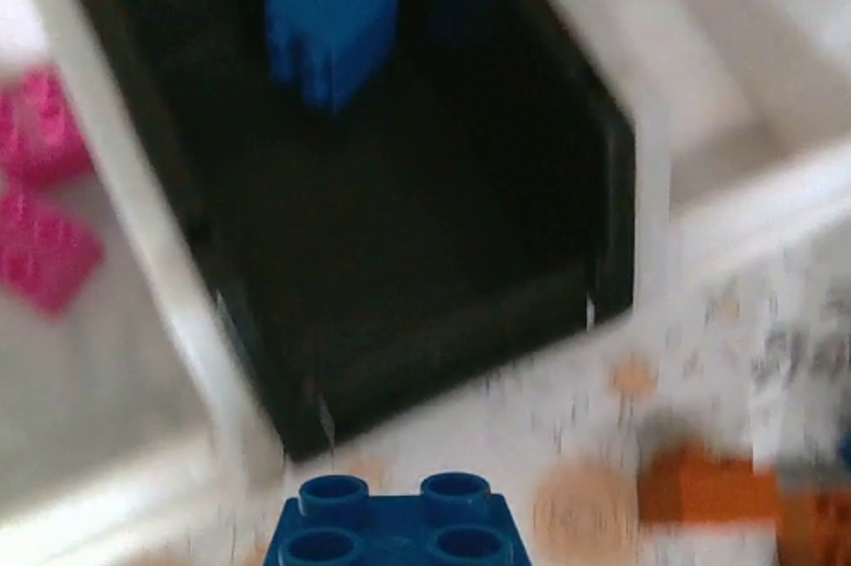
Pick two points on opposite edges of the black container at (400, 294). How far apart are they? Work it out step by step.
True size ≈ 11.7 cm
Edges: (177, 217), (571, 37)
Apparent size = sqrt((571 - 177)^2 + (217 - 37)^2) = 433 px
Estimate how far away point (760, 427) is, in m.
0.24
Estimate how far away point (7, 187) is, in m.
0.24
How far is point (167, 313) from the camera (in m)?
0.16
